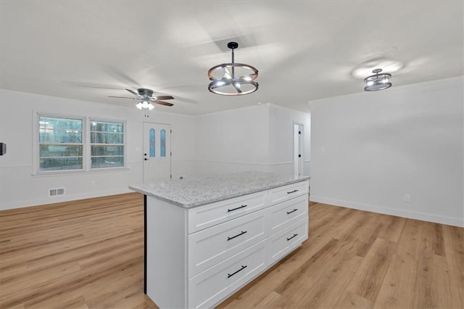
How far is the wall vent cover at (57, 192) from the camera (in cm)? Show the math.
Edge pixels: (48, 192), (64, 191)
Real size ≈ 35.4 cm
Size in pixels = √((64 - 48)² + (192 - 191)²) = 16 px
Focal length ≈ 220 px
Depth = focal length · real size / size in pixels = 220 · 35.4 / 16 = 486.8 cm
